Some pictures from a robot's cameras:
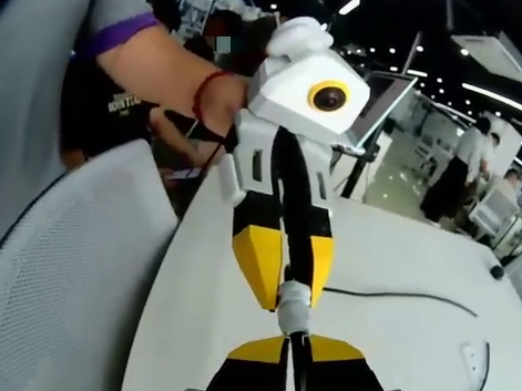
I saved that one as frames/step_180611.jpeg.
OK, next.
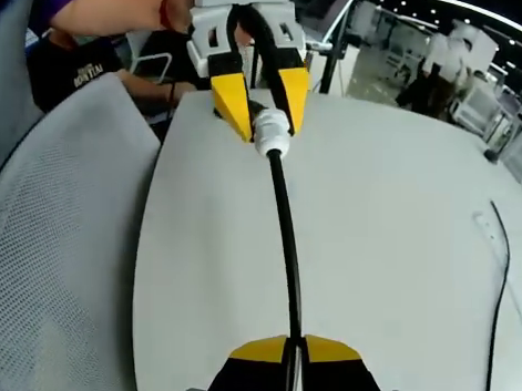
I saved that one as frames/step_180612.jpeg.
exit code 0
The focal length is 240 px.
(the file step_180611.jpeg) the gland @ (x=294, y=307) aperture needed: 1.8 centimeters.
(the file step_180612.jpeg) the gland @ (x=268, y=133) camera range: 11.7 centimeters.
